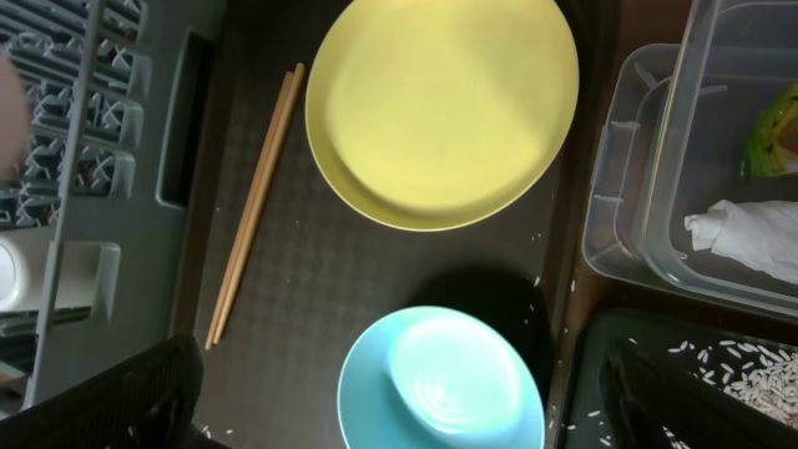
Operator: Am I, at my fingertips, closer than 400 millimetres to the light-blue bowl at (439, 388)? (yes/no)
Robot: yes
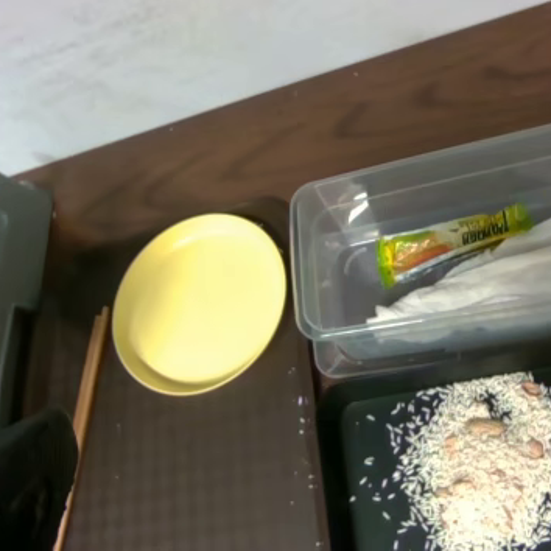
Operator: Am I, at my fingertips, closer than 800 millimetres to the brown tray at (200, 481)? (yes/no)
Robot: yes
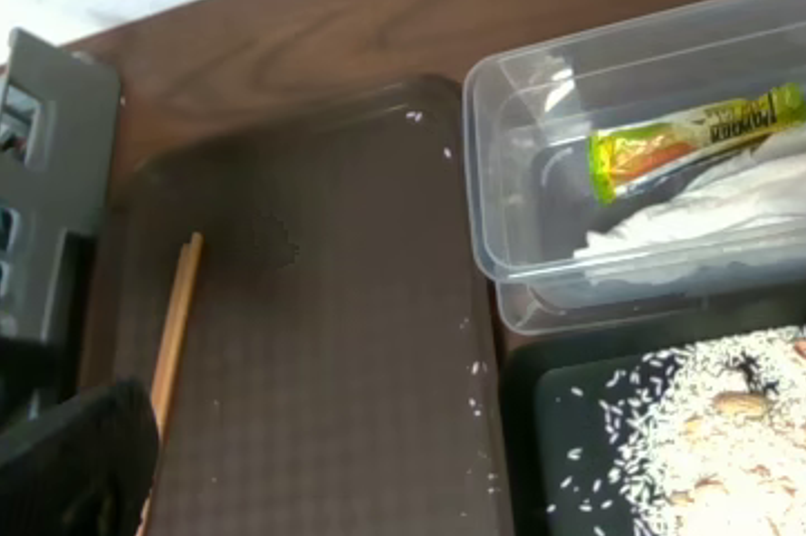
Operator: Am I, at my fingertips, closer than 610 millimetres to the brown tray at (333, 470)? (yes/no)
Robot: yes
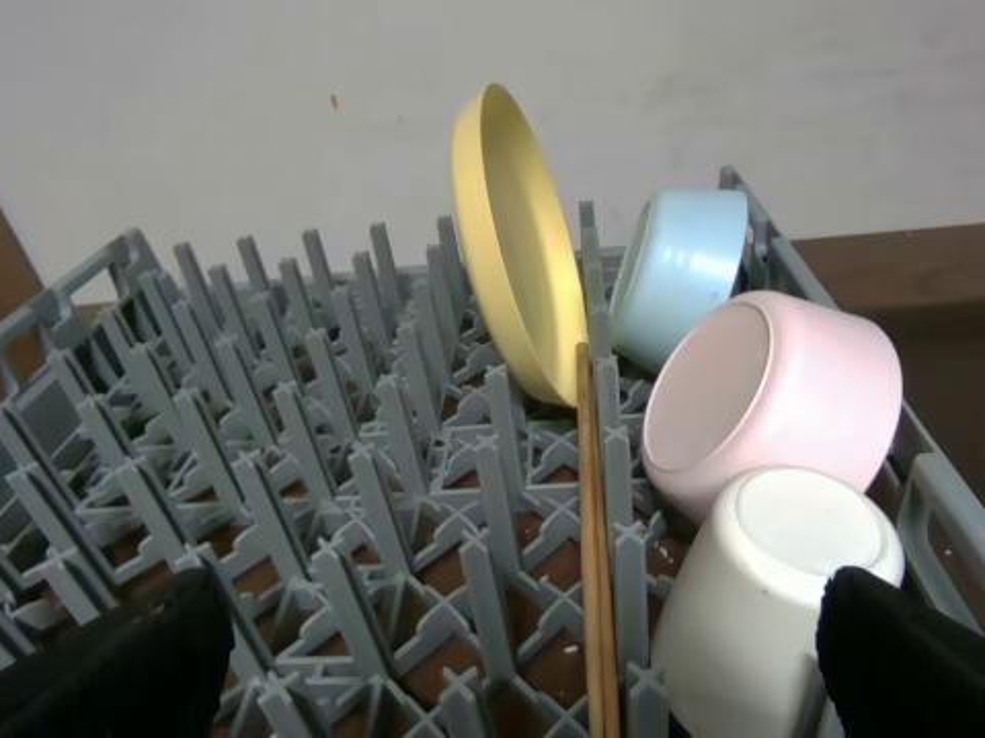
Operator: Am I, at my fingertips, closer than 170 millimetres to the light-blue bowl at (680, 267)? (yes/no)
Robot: no
